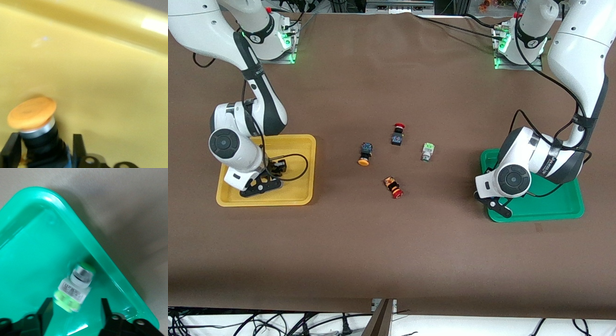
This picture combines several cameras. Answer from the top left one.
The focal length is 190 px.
The object referred to as the orange-yellow capped button at (33, 116) is roughly 3.9 cm long.
The orange-yellow capped button at (33, 116) sits 14.0 cm from the camera.
From the lens, the yellow tray at (109, 74) is about 16.2 cm away.
